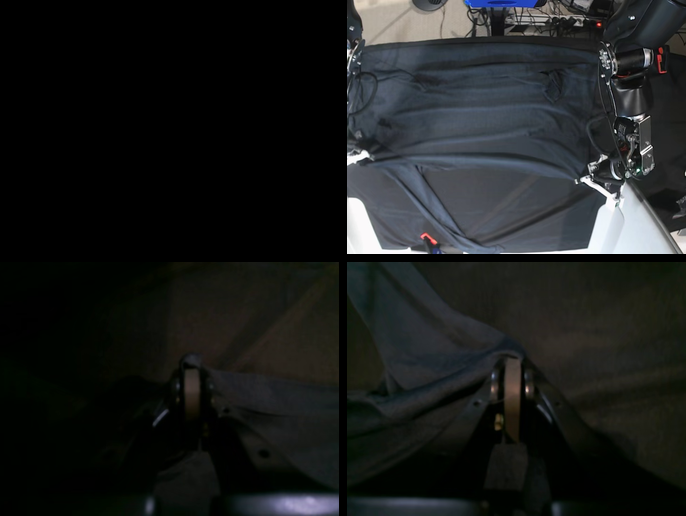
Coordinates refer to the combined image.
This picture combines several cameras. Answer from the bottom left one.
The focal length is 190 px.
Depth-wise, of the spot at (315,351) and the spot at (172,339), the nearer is the spot at (172,339).
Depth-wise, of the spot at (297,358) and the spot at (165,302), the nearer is the spot at (165,302).
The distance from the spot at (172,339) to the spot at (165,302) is 40 millimetres.
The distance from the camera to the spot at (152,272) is 202 millimetres.
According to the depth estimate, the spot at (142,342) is 202 millimetres from the camera.
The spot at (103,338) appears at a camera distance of 195 millimetres.
